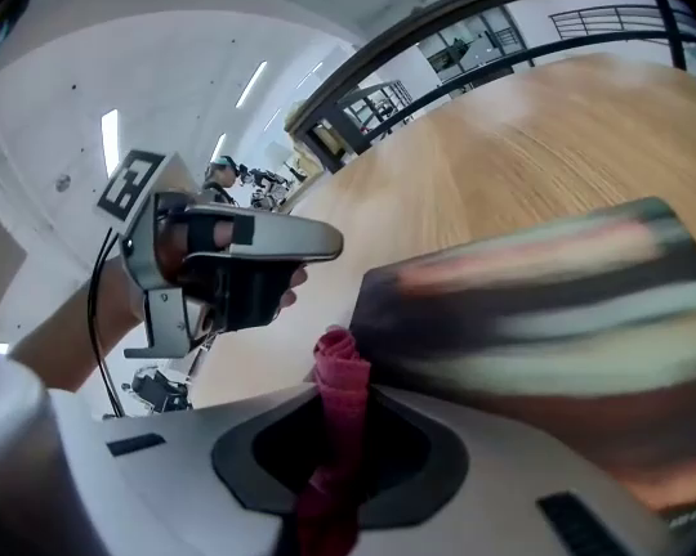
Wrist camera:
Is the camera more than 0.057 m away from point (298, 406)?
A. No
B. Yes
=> B
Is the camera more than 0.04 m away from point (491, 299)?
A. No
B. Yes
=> B
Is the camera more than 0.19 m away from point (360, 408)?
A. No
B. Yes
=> A
